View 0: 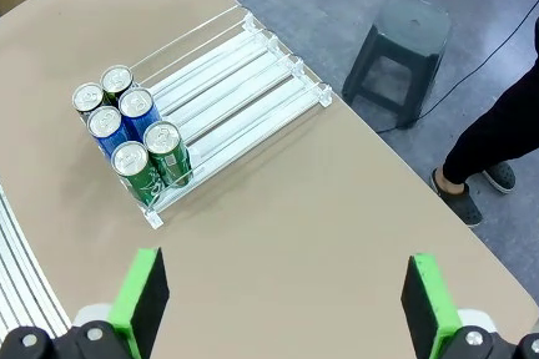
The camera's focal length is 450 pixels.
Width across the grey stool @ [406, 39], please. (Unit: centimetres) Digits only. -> 29
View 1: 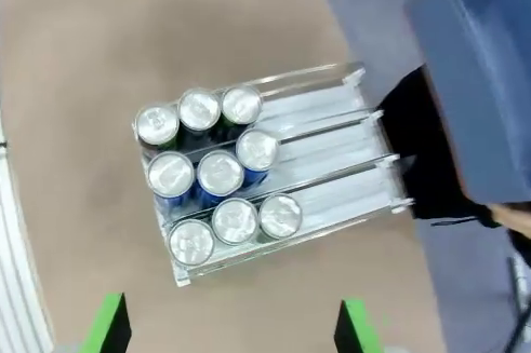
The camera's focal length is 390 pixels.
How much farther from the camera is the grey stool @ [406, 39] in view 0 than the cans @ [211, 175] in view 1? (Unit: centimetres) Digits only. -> 105
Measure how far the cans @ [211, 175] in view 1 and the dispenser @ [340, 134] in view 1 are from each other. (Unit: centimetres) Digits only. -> 28
